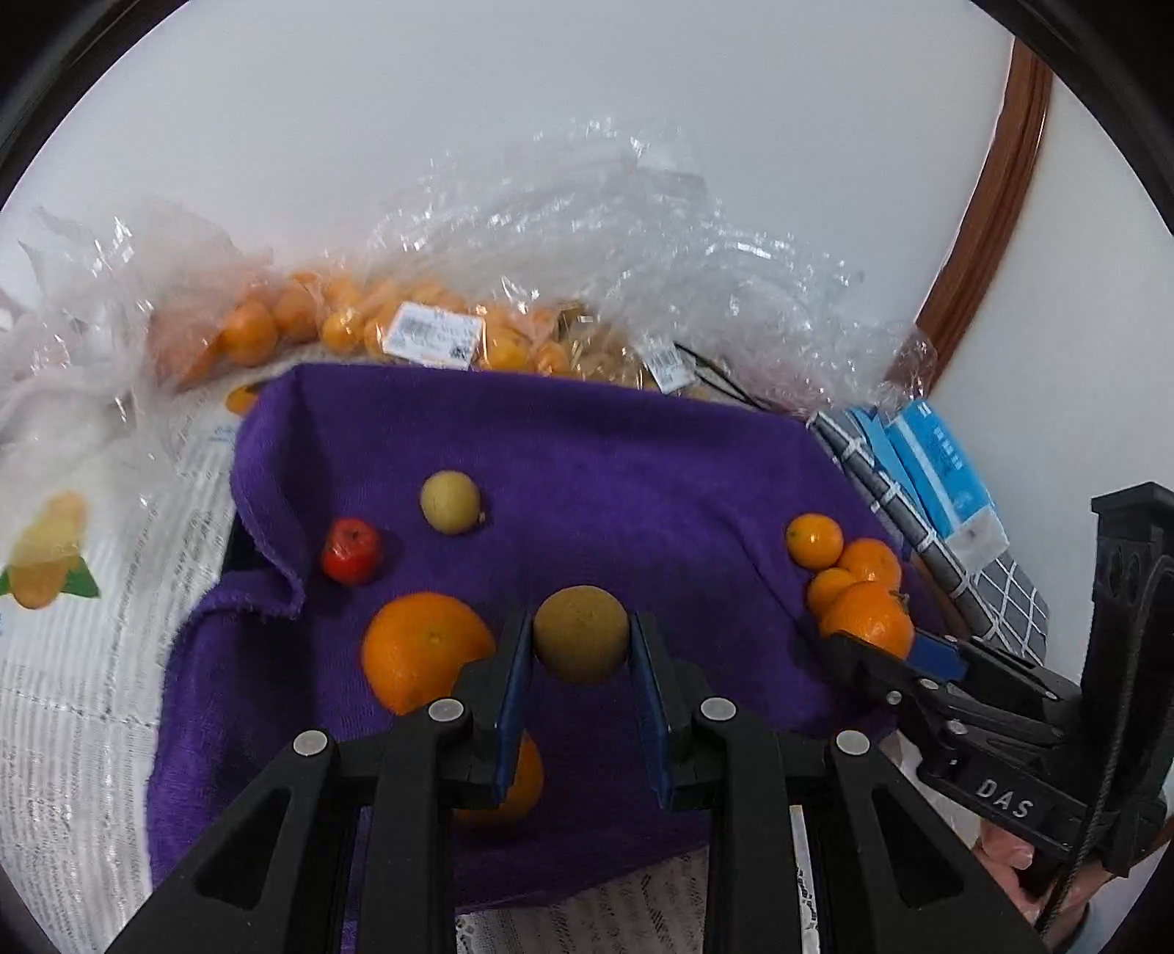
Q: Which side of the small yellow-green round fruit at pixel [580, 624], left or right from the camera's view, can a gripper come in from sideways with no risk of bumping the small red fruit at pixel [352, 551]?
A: right
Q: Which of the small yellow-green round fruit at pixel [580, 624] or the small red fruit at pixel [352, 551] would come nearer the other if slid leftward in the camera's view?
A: the small yellow-green round fruit
